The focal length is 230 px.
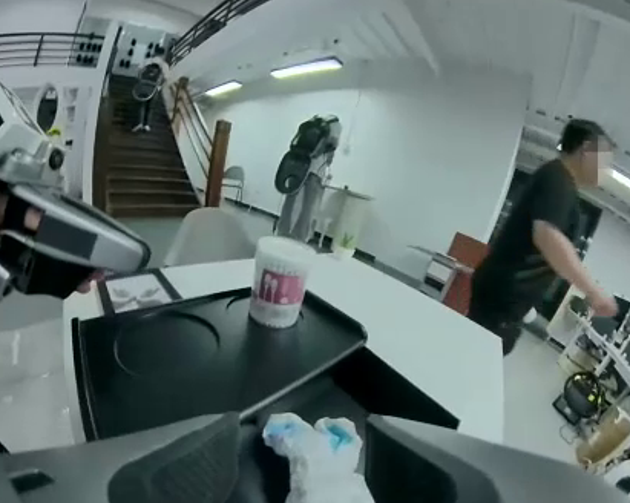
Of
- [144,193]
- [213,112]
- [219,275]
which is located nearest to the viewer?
[219,275]

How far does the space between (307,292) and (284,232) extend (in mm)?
2616

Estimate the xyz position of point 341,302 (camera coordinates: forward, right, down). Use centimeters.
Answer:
(48.1, 5.6, 10.8)

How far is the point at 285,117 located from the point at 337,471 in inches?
182.91

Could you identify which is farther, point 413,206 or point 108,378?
point 413,206

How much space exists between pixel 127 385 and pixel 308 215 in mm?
2636

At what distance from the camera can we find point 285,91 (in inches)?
154.71

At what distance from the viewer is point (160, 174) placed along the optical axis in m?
3.161

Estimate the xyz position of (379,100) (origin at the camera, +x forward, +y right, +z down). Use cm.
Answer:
(295.1, 86.1, -205.9)

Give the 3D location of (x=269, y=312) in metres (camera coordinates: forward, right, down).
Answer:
(0.208, -0.043, 0.056)

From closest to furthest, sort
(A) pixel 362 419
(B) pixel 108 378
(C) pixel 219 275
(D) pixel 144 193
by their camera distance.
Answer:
(B) pixel 108 378, (A) pixel 362 419, (C) pixel 219 275, (D) pixel 144 193

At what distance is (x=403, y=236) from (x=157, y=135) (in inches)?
170.87

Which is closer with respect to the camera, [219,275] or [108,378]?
[108,378]

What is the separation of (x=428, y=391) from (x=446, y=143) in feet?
9.895

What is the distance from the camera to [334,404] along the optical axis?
0.692 feet

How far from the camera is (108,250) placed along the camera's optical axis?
12.4 centimetres

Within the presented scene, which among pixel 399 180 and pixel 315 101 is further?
pixel 315 101

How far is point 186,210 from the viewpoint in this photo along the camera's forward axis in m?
3.130

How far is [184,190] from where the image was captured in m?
3.361

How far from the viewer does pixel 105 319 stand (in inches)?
5.74

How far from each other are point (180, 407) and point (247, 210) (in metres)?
4.829

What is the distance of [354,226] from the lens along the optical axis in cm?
284.1

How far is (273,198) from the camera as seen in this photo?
4292mm
